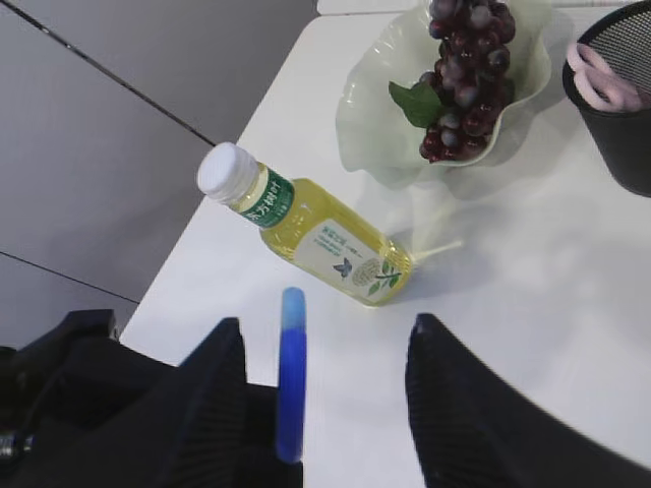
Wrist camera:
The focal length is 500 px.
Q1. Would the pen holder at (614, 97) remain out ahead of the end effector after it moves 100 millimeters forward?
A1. Yep

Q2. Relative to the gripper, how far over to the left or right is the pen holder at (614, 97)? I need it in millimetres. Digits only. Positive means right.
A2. 182

